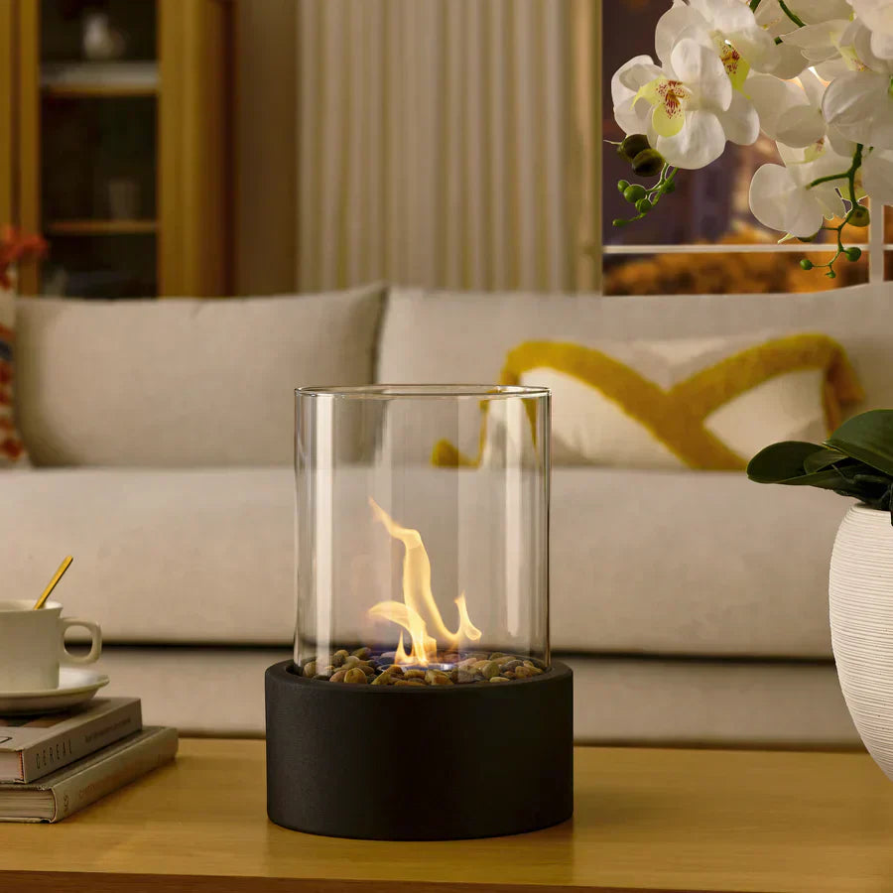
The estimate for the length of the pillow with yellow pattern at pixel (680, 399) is 0.50 metres.
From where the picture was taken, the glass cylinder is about 1.28 metres away.
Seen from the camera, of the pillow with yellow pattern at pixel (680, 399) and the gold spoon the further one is the pillow with yellow pattern.
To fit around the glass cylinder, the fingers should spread 0.17 metres.
